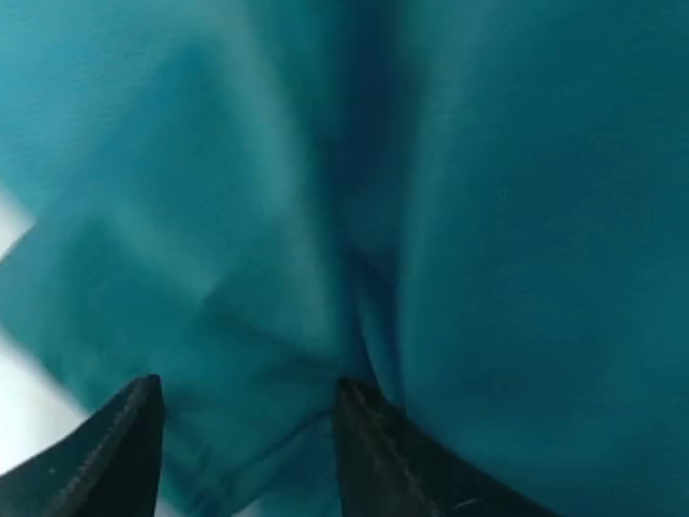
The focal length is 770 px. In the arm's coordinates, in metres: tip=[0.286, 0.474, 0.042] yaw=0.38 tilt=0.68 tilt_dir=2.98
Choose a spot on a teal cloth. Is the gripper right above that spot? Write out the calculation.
Teal cloth: pixel (475, 119)
Where the gripper would land: (251, 382)
Offset right in the picture ~ 0.035 m
Offset up in the picture ~ 0.058 m
Picture right, in the arm's axes = (cos(yaw), sin(yaw)) = (cos(0.38), sin(0.38)) = (0.929, 0.371)
Picture up, in the arm's axes = (-sin(yaw), cos(yaw)) = (-0.371, 0.929)
Move = offset right * picture right + offset up * picture up = 0.035 * (0.929, 0.371) + 0.058 * (-0.371, 0.929) = (0.011, 0.067) m
New position = tip + move = (0.286, 0.474) + (0.011, 0.067) = (0.297, 0.541) m
Distance to move = sqrt(0.011**2 + 0.067**2) = 0.068 m
Lined up (within 0.02 m)? 0.068 >= 0.02, so no
